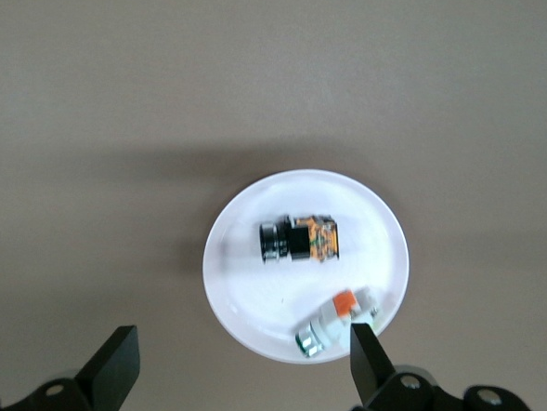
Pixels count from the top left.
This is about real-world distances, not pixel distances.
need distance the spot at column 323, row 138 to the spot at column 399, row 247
4.8 inches.
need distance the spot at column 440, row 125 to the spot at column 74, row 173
13.0 inches.
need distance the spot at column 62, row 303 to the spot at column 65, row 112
7.3 inches.
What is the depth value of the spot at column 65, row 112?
12.2 inches.
